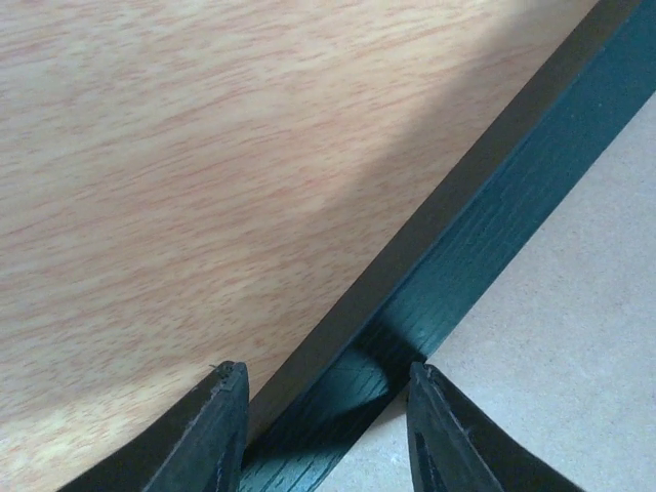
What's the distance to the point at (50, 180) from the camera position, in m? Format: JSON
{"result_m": 0.099}

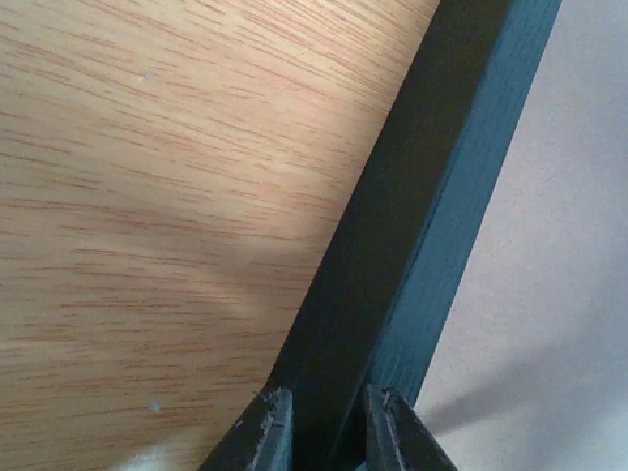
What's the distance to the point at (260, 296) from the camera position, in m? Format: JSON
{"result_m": 0.108}

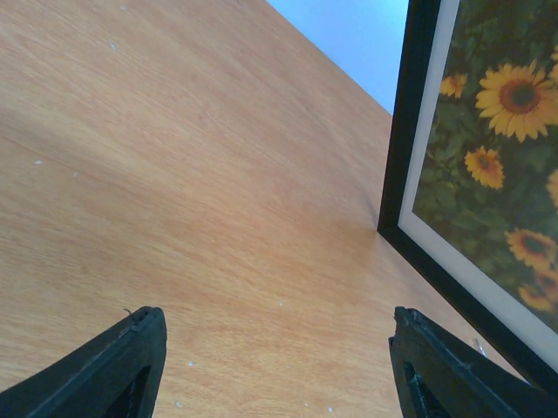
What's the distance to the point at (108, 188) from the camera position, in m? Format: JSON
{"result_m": 0.284}

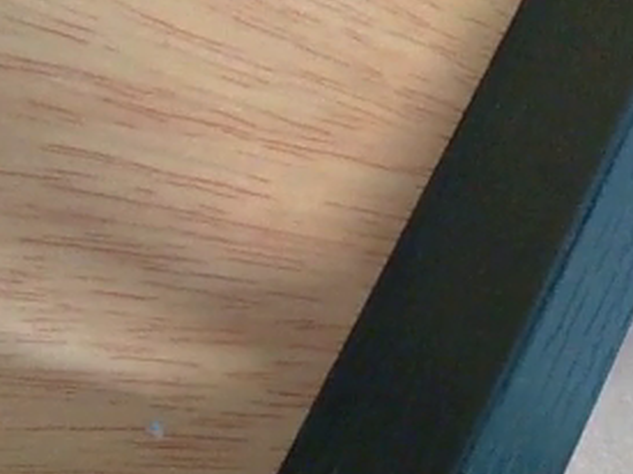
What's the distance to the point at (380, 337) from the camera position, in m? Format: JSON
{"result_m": 0.110}

